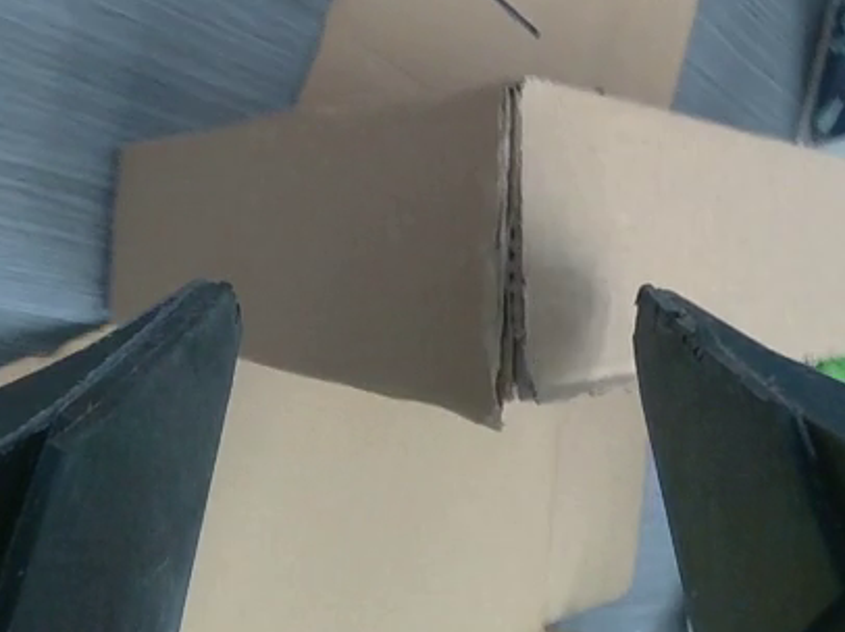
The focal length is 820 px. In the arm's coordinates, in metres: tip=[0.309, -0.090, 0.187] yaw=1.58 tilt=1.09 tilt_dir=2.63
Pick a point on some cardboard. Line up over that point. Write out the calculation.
Cardboard: pixel (446, 252)
Where the gripper would land: (80, 249)
Offset right in the picture: about 0.007 m
Offset up in the picture: about 0.007 m
Picture right, in the arm's axes = (cos(yaw), sin(yaw)) = (cos(1.58), sin(1.58)) = (-0.009, 1.000)
Picture up, in the arm's axes = (-sin(yaw), cos(yaw)) = (-1.000, -0.009)
Move = offset right * picture right + offset up * picture up = 0.007 * (-0.009, 1.000) + 0.007 * (-1.000, -0.009) = (-0.007, 0.007) m
Goal = tip + move = (0.309, -0.090) + (-0.007, 0.007) = (0.302, -0.083) m
Length of the move = sqrt((-0.007)^2 + 0.007^2) = 0.010 m
Lined up before the move (within 0.02 m)? 0.010 < 0.02, so yes
